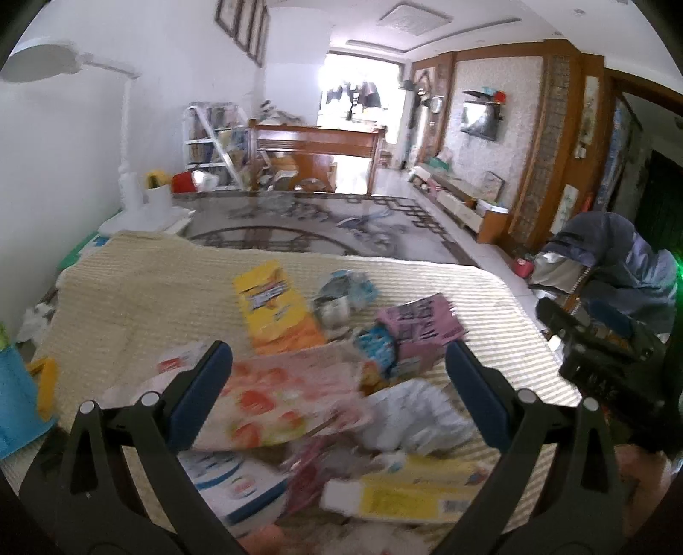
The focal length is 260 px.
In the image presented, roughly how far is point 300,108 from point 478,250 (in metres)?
2.872

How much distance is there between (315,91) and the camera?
2998 millimetres

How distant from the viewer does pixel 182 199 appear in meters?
0.642

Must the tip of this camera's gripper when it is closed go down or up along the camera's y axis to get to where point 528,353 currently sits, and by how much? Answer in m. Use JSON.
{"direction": "down", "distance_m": 0.083}

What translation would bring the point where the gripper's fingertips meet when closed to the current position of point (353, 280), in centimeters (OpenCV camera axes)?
(1.7, -1.9, 20.9)

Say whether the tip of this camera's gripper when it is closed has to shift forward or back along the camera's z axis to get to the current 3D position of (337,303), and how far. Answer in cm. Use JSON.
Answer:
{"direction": "forward", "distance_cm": 15.4}

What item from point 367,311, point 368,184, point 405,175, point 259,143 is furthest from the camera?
point 405,175

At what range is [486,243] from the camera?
2.448 m

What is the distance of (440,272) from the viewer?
43.3 centimetres

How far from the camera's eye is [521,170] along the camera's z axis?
7.073 feet

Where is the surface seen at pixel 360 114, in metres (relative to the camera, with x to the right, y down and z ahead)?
(0.412, -3.056, 4.557)

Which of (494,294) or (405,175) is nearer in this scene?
(494,294)

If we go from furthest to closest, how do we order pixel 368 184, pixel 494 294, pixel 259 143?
pixel 368 184 → pixel 259 143 → pixel 494 294

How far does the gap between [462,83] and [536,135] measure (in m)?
1.747

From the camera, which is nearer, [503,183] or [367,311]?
[367,311]

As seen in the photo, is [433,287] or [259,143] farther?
[259,143]

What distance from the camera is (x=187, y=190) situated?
2.893 ft

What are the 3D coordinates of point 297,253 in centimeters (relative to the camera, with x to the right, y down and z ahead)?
(-7.3, -2.6, 44.3)

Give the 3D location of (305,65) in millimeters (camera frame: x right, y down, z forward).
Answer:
(-452, -2677, 2693)

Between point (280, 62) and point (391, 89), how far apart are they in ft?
9.007

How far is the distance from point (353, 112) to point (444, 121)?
191.3 cm

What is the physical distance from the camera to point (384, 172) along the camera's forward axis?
4348 millimetres

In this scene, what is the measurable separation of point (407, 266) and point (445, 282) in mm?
71

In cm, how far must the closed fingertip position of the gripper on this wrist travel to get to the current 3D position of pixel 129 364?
26.2

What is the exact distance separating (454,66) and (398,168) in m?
2.308

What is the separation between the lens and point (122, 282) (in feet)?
0.931

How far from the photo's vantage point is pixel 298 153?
71.5 cm
